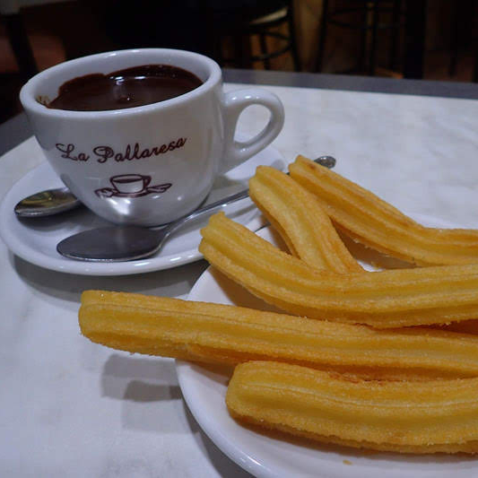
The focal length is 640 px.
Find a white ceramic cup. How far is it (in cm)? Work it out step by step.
Pixel: (145, 138)
Edges: (38, 140), (278, 133)
Span in the image = sqrt((278 - 38)^2 + (140 - 133)^2) = 240 px
Actual span: about 11.0 cm
Depth = focal length * actual span / span in the image = 640 * 11.0 / 240 = 29.3 cm
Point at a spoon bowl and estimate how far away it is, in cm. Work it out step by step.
Pixel: (47, 203)
Edges: (14, 209), (76, 197)
Span in the image = sqrt((76 - 14)^2 + (209 - 197)^2) = 63 px
Actual span: about 3.1 cm
Depth = focal length * actual span / span in the image = 640 * 3.1 / 63 = 31.5 cm
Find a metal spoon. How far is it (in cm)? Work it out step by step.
Pixel: (138, 234)
Edges: (65, 256), (334, 164)
Span in the image = sqrt((334 - 65)^2 + (256 - 164)^2) = 284 px
Actual span: about 12.8 cm
Depth = focal length * actual span / span in the image = 640 * 12.8 / 284 = 28.8 cm
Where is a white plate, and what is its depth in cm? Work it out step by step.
Pixel: (81, 219)
Edges: (3, 238), (285, 165)
Span in the image = sqrt((285 - 3)^2 + (238 - 165)^2) = 291 px
Actual span: about 13.8 cm
Depth = focal length * actual span / span in the image = 640 * 13.8 / 291 = 30.4 cm
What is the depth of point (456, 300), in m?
0.222
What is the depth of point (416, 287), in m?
0.228
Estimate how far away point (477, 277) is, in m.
0.224
